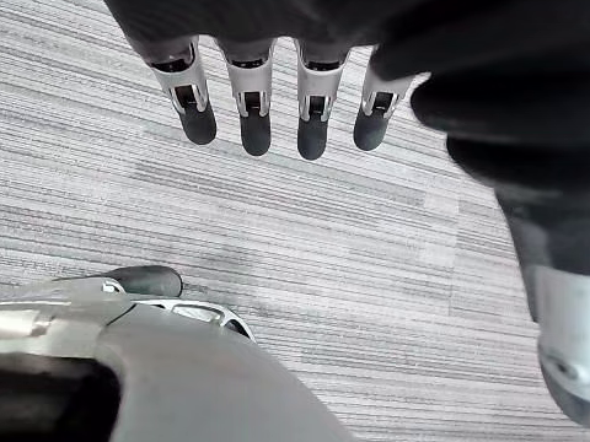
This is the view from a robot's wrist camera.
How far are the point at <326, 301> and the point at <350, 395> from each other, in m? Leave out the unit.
0.171
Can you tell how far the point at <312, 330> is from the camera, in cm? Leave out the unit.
62.9
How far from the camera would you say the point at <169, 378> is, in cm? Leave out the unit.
10.2
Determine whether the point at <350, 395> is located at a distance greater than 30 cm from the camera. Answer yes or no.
Yes.
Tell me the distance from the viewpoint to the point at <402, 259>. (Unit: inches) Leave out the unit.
27.5
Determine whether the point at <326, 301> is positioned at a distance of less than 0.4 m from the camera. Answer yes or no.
No.
